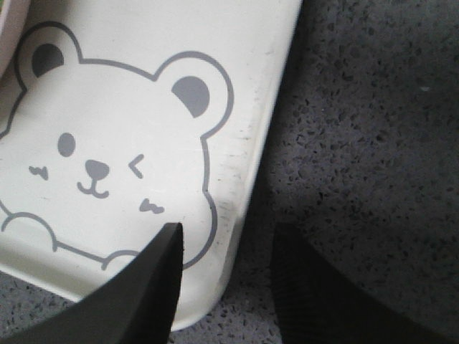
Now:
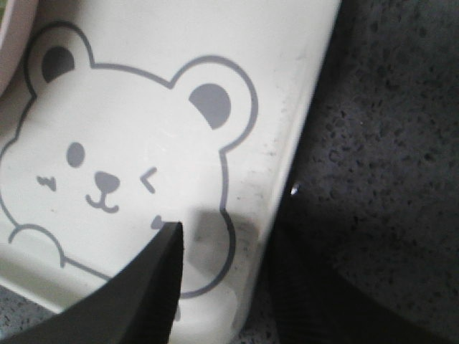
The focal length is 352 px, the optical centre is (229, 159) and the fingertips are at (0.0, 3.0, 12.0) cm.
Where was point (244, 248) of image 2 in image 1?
[225, 224]
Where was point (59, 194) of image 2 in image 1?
[51, 182]
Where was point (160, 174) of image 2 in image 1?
[147, 160]
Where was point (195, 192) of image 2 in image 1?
[179, 175]
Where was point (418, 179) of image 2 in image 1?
[371, 157]
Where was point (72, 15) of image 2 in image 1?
[61, 16]
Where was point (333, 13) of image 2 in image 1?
[295, 15]
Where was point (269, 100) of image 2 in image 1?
[243, 90]
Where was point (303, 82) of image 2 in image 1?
[271, 74]
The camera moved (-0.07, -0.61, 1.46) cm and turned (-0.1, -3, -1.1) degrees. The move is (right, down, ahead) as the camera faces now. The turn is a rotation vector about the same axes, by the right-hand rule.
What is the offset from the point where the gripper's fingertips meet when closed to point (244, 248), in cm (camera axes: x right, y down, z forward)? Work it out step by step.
Match in image 1: (225, 224)
Lens distortion: small
Without the rotation = (225, 224) rotated by (0.1, 3, 1.1) degrees = (242, 223)
Shift in y = 223 - 248 = -25 px
Pixels from centre = 223 - 159 = 64 px
Depth = (focal length · move down - pixels from centre · move ahead) / shift = (352 · (-0.61) - 64 · 1.46) / (-25) = (-214.72 - 93.44) / (-25) = -308.16 / (-25) = 12.3 cm
Right of the camera = (x - centre x) · depth / focal length = (244 - 229) · 12.3 / 352 = 0.5 cm
Down from the camera = (y - centre y) · depth / focal length = (248 - 159) · 12.3 / 352 = 3.1 cm
Offset = (right, down, depth) - fingertips = (0.5, 3.1, 12.3) - (0.0, 3.0, 12.0) = (0.5, 0.1, 0.3) cm
Between the fingers? yes
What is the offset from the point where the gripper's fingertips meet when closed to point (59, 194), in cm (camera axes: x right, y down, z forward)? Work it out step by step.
Match in image 1: (51, 182)
Lens distortion: small
Without the rotation = (51, 182) rotated by (0.1, 3, 1.1) degrees = (73, 178)
Shift in y = 178 - 194 = -16 px
Pixels from centre = 178 - 159 = 19 px
Depth = (focal length · move down - pixels from centre · move ahead) / shift = (352 · (-0.61) - 19 · 1.46) / (-16) = (-214.72 - 27.74) / (-16) = -242.46 / (-16) = 15.2 cm
Right of the camera = (x - centre x) · depth / focal length = (59 - 229) · 15.2 / 352 = -7.3 cm
Down from the camera = (y - centre y) · depth / focal length = (194 - 159) · 15.2 / 352 = 1.5 cm
Offset = (right, down, depth) - fingertips = (-7.3, 1.5, 15.2) - (0.0, 3.0, 12.0) = (-7.3, -1.5, 3.2) cm
Between the fingers? no
